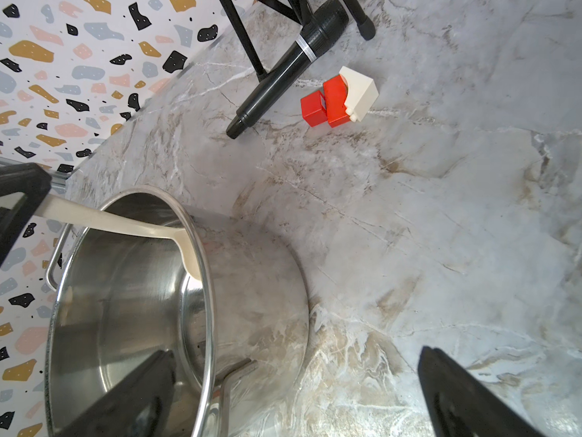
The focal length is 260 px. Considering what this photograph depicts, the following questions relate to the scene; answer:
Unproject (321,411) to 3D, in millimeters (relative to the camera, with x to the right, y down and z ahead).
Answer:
(35, 208, 301)

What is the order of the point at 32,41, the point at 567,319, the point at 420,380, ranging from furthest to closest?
the point at 32,41
the point at 567,319
the point at 420,380

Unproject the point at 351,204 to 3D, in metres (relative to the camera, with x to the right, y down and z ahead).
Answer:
(0.075, -0.016, 0.317)

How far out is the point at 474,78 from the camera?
0.266m

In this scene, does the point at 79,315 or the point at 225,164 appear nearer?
the point at 79,315

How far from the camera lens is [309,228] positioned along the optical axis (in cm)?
34.2

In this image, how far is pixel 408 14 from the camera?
12.35 inches

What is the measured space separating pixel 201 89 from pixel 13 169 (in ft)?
1.282

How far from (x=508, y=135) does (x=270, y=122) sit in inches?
11.85

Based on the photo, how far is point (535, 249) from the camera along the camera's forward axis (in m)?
0.223

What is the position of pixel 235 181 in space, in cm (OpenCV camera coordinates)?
(-9.0, -5.7, 42.6)

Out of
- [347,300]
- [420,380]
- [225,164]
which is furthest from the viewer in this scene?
[225,164]

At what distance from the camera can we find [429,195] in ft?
0.898

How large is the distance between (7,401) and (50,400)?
0.522 m

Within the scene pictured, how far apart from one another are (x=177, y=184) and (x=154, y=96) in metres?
0.243

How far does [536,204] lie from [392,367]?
0.656 feet

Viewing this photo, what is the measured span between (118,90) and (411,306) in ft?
2.361

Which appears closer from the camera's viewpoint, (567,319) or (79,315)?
(567,319)

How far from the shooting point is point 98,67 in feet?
1.799

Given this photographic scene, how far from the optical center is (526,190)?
232 millimetres

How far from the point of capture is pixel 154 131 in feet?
1.883

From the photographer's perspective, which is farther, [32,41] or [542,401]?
[32,41]

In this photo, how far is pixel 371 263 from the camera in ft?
0.968
